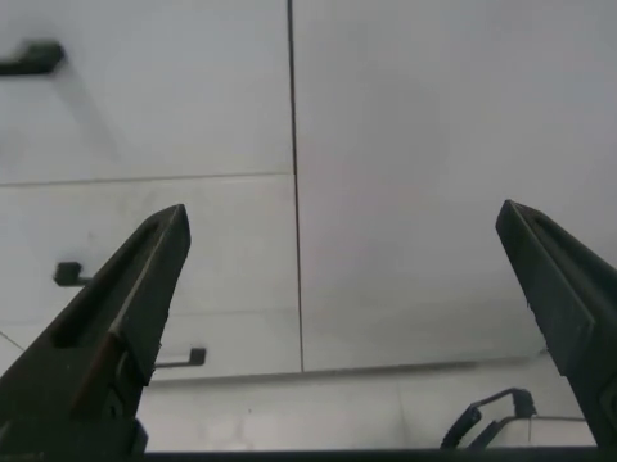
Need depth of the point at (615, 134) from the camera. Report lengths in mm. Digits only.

317

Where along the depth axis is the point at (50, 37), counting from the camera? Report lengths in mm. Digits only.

236

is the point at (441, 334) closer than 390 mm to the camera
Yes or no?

No.

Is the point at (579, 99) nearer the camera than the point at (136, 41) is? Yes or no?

No.

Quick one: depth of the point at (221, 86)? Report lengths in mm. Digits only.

265

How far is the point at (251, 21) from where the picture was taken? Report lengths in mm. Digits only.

233

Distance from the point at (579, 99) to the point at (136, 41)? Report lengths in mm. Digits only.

292

